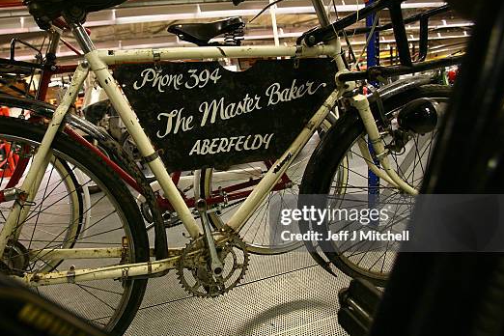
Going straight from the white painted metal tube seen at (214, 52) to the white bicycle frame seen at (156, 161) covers 29 centimetres.
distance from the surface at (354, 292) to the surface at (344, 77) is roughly 51 centimetres
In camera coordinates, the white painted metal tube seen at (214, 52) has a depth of 79 centimetres.
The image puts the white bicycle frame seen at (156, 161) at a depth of 80 centimetres.
